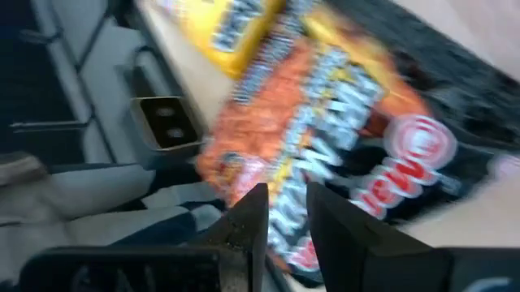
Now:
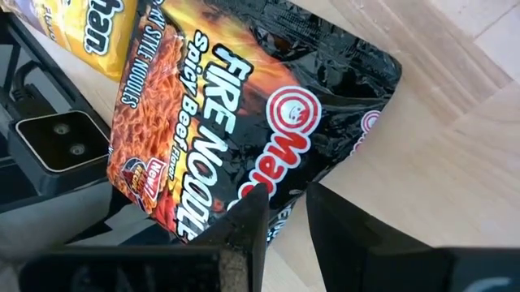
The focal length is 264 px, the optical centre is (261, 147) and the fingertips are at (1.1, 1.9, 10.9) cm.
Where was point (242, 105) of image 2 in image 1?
[365, 125]
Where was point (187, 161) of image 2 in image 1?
[292, 167]
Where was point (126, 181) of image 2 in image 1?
[218, 172]
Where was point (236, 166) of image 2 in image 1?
[343, 183]
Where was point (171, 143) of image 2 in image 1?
[278, 147]
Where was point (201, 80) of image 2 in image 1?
[328, 94]
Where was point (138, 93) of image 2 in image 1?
[254, 93]
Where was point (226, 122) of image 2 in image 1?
[345, 139]
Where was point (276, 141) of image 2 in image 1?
[396, 167]
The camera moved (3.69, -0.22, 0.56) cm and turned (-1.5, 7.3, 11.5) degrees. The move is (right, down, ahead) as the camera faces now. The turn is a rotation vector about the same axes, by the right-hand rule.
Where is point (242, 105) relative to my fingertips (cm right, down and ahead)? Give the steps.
In image 1: (365, 125)
Lens distortion: small
With the camera's turn undone = (365, 125) rotated by (1.5, -7.3, -11.5) degrees = (321, 103)
Shift in x = 321 − 242 = 79 px
Pixels from centre = 321 − 261 = 60 px
Depth = (focal length × move right − pixels from centre × move ahead) ÷ shift = (264 × 3.69 − 60 × 0.56) ÷ 79 = (974.16 − 33.6) ÷ 79 = 940.56 ÷ 79 = 11.9 cm
Right of the camera = (x − centre x) × depth ÷ focal length = (242 − 261) × 11.9 ÷ 264 = -0.9 cm
Down from the camera = (y − centre y) × depth ÷ focal length = (105 − 147) × 11.9 ÷ 264 = -1.9 cm
Offset = (right, down, depth) − fingertips = (-0.9, -1.9, 11.9) − (1.1, 1.9, 10.9) = (-2.0, -3.8, 1.0) cm
Between the fingers? no
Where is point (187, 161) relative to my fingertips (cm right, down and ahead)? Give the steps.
In image 1: (292, 167)
Lens distortion: small
With the camera's turn undone = (292, 167) rotated by (1.5, -7.3, -11.5) degrees = (261, 157)
Shift in x = 261 − 187 = 74 px
Pixels from centre = 261 − 261 = 0 px
Depth = (focal length × move right − pixels from centre × move ahead) ÷ shift = (264 × 3.69 − 0 × 0.56) ÷ 74 = (974.16 − 0) ÷ 74 = 974.16 ÷ 74 = 13.2 cm
Right of the camera = (x − centre x) × depth ÷ focal length = (187 − 261) × 13.2 ÷ 264 = -3.7 cm
Down from the camera = (y − centre y) × depth ÷ focal length = (161 − 147) × 13.2 ÷ 264 = 0.7 cm
Offset = (right, down, depth) − fingertips = (-3.7, 0.7, 13.2) − (1.1, 1.9, 10.9) = (-4.8, -1.2, 2.3) cm
Between the fingers? no
